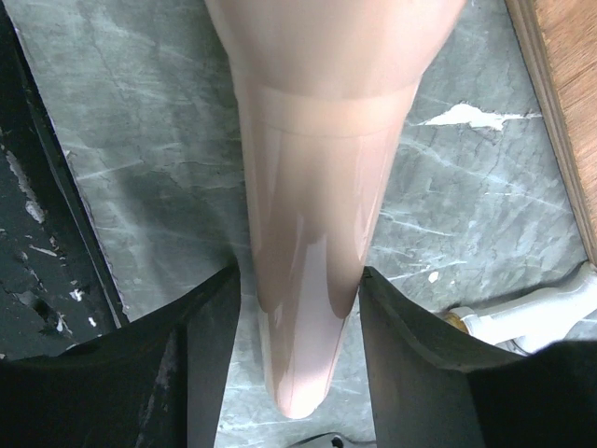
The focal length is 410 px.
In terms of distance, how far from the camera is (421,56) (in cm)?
7.9

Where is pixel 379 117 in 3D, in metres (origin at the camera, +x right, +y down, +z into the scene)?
(0.018, -0.023, 0.088)

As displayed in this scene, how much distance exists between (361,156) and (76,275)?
10.0 centimetres

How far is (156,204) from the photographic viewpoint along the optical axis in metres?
0.122

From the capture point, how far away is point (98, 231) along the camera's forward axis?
12.3 cm

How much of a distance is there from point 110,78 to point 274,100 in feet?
0.131

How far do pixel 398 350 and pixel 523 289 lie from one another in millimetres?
183

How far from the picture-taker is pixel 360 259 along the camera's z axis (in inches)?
5.03

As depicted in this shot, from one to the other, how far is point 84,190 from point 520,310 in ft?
0.689

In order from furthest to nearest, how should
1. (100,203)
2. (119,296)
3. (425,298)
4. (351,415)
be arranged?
(351,415) → (425,298) → (119,296) → (100,203)

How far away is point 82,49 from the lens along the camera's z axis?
8.8cm

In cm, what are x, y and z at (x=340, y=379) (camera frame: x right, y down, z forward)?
(2.5, 9.4, 24.5)

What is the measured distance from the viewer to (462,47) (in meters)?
0.110

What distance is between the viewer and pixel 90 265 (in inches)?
5.19

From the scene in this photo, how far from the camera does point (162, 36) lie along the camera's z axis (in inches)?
3.55

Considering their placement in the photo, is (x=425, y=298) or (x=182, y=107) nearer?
(x=182, y=107)

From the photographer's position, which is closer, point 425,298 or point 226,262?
point 226,262

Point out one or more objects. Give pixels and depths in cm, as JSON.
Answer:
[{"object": "mic", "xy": [320, 187], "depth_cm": 9.9}, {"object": "table", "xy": [143, 140], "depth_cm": 10.6}, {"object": "white fitting", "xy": [543, 307], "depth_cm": 21.2}]
